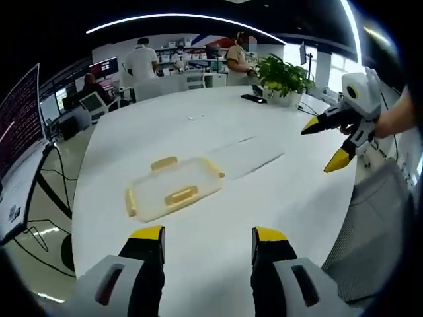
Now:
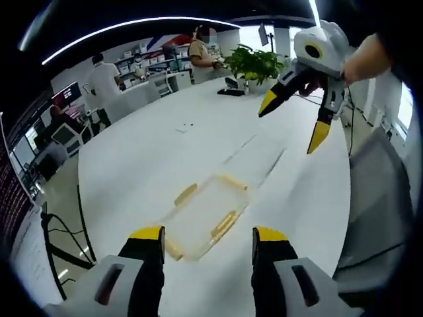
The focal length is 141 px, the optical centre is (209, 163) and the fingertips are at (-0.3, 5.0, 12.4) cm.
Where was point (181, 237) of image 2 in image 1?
[140, 198]
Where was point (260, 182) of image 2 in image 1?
[241, 175]
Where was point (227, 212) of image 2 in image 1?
[187, 186]
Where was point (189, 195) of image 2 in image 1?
[167, 166]
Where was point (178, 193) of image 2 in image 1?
[157, 159]
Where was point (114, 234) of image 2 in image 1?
[96, 184]
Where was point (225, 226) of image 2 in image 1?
[182, 198]
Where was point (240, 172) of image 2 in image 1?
[224, 161]
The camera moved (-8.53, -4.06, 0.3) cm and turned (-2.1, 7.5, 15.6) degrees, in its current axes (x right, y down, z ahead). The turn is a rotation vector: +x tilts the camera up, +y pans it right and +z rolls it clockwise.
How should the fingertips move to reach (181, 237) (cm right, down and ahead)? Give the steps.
Match in image 1: (140, 198)
Lens distortion: large, but it has little effect on this depth
With the camera's turn undone = (140, 198) rotated by (2.1, -7.5, -15.6) degrees = (129, 216)
Disparity in x = 129 − 181 = -52 px
Pixels from centre = 129 − 209 = -80 px
Depth = (focal length × move right − pixels from centre × move ahead) ÷ disparity = (141 × (-8.53) − (-80) × 0.3) ÷ (-52) = (-1202.73 − (-24)) ÷ (-52) = -1178.73 ÷ (-52) = 22.7 cm
Right of the camera ≈ -5.1 cm
Down from the camera ≈ 13.4 cm
Offset = (right, down, depth) − fingertips = (-5.1, 13.4, 22.7) − (-0.3, 5.0, 12.4) = (-4.8, 8.4, 10.3) cm
Would the fingertips close on that exact spot? no
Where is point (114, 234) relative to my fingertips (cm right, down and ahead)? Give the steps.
Match in image 1: (96, 184)
Lens distortion: too large to triangulate
Depth by eye ≈ 23.5 cm
Right of the camera ≈ -21.5 cm
Down from the camera ≈ 16.1 cm
Offset = (right, down, depth) − fingertips = (-21.5, 16.1, 23.5) − (-0.3, 5.0, 12.4) = (-21.2, 11.1, 11.1) cm
Would the fingertips close on that exact spot? no
